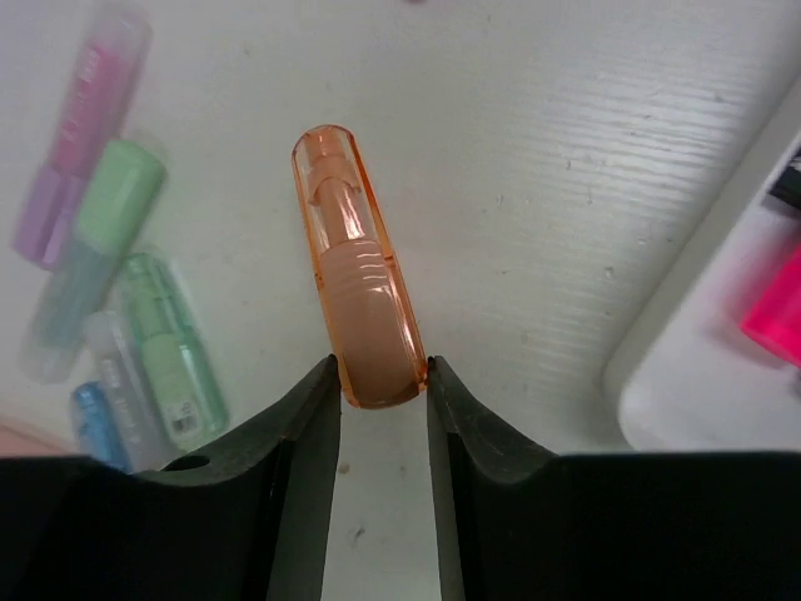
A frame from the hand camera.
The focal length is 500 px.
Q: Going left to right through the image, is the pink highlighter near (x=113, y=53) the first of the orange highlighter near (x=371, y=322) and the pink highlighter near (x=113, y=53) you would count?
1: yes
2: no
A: 1
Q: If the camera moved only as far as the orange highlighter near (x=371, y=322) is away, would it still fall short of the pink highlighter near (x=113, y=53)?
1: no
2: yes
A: 2
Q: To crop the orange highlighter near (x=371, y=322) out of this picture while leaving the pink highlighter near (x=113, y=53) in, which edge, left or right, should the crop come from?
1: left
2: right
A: 2
